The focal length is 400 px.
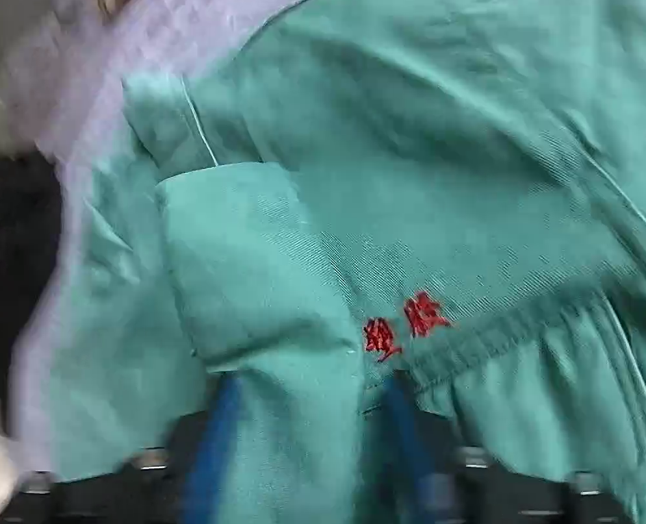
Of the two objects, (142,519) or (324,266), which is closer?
(142,519)

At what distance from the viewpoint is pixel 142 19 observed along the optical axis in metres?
0.399

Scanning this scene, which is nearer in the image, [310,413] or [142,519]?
[142,519]

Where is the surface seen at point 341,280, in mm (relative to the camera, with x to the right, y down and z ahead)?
(6, 5, 120)

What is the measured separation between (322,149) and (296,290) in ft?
0.175

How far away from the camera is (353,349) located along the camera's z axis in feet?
0.355

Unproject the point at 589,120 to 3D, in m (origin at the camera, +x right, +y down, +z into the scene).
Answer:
(0.072, -0.039, 0.086)

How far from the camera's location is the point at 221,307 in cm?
11.3

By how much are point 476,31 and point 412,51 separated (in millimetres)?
23

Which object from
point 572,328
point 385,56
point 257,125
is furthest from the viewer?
point 257,125

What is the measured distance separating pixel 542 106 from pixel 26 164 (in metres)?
0.574

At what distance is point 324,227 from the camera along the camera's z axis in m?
0.127

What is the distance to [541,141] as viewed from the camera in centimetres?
9.0

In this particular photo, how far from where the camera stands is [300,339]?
4.30 inches

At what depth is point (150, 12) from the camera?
388 mm

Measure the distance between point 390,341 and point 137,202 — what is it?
0.195 m

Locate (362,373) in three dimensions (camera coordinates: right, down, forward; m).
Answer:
(0.011, 0.031, 0.108)

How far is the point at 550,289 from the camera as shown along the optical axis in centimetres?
8.5

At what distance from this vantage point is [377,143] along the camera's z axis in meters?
0.122

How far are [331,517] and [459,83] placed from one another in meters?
0.131

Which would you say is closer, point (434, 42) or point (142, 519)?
point (142, 519)

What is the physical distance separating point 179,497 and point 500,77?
0.444 ft

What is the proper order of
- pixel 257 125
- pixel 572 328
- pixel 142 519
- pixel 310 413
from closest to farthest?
pixel 142 519 → pixel 572 328 → pixel 310 413 → pixel 257 125
